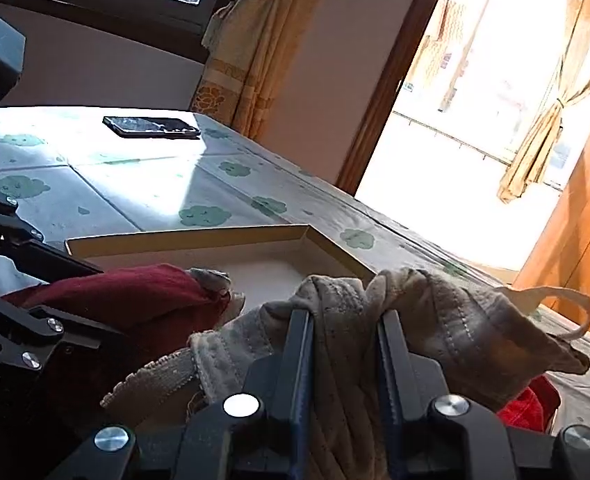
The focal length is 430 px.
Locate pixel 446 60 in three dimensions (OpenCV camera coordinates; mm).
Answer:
(967, -1161, 2460)

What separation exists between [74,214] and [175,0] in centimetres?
111.9

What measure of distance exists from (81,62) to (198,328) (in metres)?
1.361

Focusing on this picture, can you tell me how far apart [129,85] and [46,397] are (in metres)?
1.278

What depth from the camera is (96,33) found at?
3.835 ft

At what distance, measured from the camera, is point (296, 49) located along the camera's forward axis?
3.658ft

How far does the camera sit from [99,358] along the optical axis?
0.165m

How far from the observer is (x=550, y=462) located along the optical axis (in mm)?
60

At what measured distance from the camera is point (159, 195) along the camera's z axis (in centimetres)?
43.9

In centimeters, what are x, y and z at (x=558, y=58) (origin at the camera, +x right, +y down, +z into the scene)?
(173.1, -119.9, 224.6)

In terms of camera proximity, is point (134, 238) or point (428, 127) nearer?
point (134, 238)

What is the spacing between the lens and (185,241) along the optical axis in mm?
339

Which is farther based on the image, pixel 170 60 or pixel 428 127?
pixel 428 127

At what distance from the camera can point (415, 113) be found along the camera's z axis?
2.603 metres

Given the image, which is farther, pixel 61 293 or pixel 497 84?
pixel 497 84

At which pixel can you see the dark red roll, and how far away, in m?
(126,289), 0.186 m

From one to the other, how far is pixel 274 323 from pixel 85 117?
577 mm

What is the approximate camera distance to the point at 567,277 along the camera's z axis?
1.135 metres
